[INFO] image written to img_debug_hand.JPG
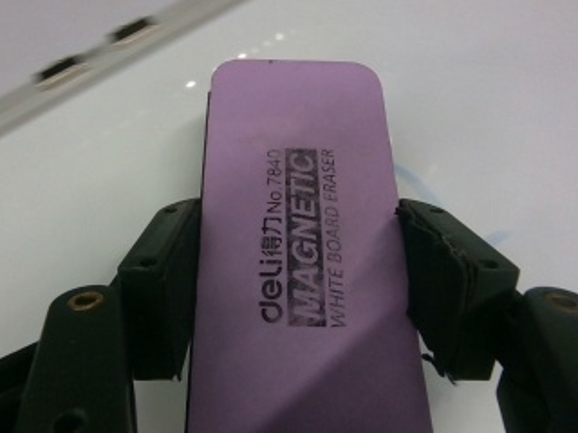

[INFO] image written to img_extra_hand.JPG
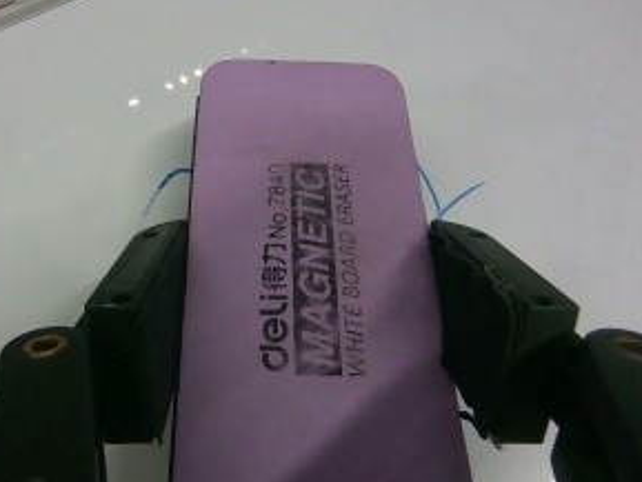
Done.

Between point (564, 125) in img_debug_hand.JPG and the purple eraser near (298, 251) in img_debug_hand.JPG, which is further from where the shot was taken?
Point (564, 125) in img_debug_hand.JPG is deeper.

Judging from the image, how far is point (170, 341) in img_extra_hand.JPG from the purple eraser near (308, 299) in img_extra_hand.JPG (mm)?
The distance is about 25 mm.

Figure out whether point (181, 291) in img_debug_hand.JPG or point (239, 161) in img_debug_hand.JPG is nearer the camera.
Point (181, 291) in img_debug_hand.JPG is closer to the camera.

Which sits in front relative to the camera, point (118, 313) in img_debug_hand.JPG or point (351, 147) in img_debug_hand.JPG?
Point (118, 313) in img_debug_hand.JPG is closer to the camera.

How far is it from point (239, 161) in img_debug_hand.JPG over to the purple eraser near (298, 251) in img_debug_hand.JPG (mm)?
Best guess: 27 mm.

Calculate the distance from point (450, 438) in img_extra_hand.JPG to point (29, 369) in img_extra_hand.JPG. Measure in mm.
About 64 mm apart.

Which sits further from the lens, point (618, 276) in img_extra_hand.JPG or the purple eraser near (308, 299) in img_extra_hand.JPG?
Point (618, 276) in img_extra_hand.JPG, it's more distant.

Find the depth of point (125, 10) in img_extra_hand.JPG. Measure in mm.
Depth: 162 mm.

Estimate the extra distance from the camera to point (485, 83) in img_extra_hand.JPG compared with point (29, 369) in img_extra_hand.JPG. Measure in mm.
Something like 114 mm.

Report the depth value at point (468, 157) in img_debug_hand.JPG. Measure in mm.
142 mm.

